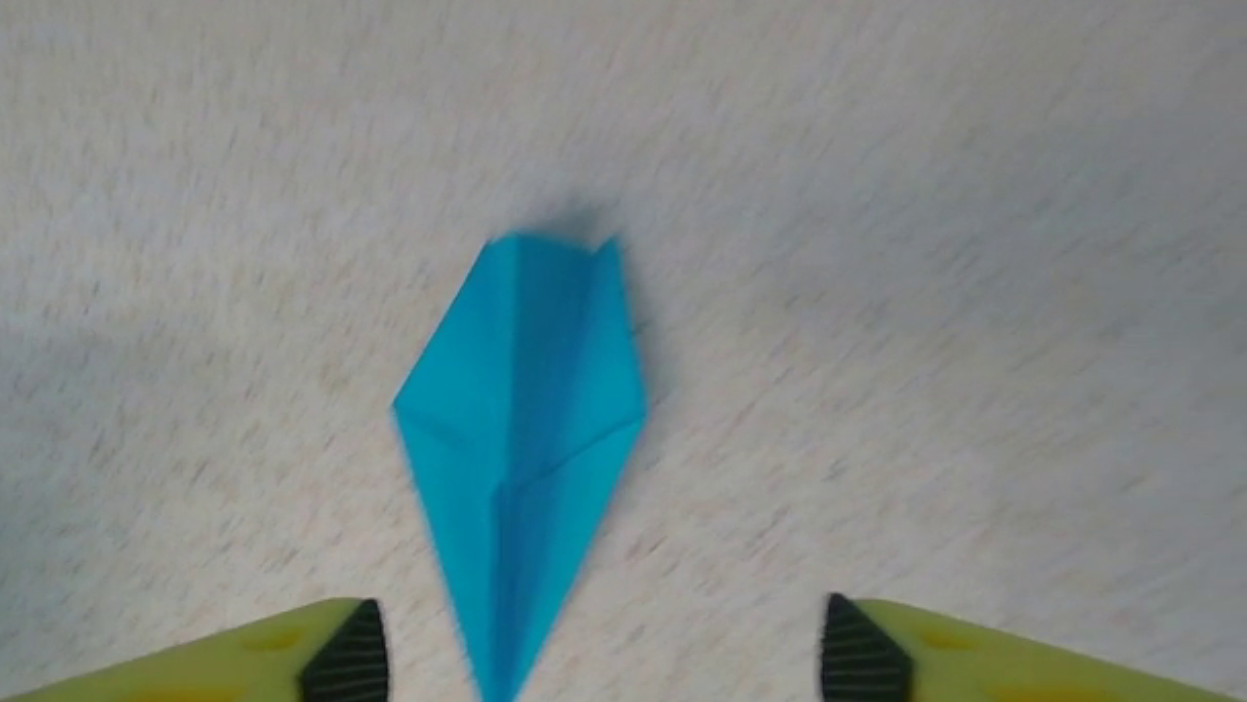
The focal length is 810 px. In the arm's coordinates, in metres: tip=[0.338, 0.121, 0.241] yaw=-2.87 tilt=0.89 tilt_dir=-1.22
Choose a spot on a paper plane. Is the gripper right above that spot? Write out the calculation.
Paper plane: at (519, 405)
Spot straight below the gripper: (668, 681)
Offset right in the picture ≈ -0.052 m
Offset up in the picture ≈ 0.100 m
Picture right, in the arm's axes = (cos(yaw), sin(yaw)) = (cos(-2.87), sin(-2.87)) = (-0.963, -0.268)
Picture up, in the arm's axes = (-sin(yaw), cos(yaw)) = (0.268, -0.963)
Move = offset right · picture right + offset up · picture up = -0.052 · (-0.963, -0.268) + 0.100 · (0.268, -0.963) = (0.077, -0.082) m
Goal = tip + move = (0.338, 0.121) + (0.077, -0.082) = (0.415, 0.039) m
Length of the move = √(0.077² + (-0.082)²) = 0.112 m
Lined up (within 0.02 m)? 0.112 ≥ 0.02, so no
